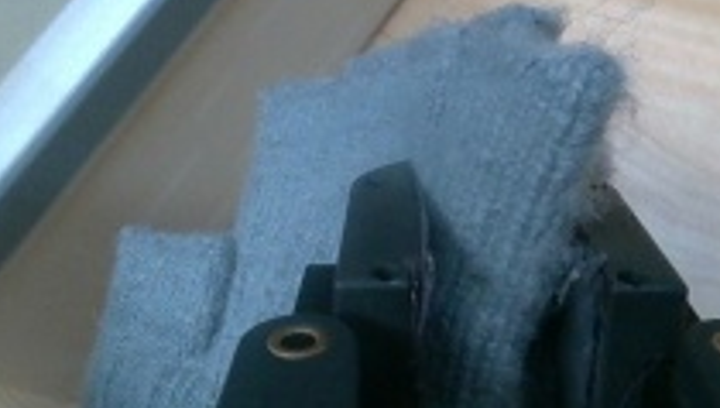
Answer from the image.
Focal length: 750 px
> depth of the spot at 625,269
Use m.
~0.076 m
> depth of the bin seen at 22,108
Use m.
~0.351 m
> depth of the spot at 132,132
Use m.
~0.214 m
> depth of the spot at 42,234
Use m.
~0.206 m
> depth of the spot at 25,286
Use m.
~0.210 m
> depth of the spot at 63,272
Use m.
~0.218 m
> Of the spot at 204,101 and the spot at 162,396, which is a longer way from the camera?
the spot at 204,101
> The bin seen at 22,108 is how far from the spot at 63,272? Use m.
~0.163 m
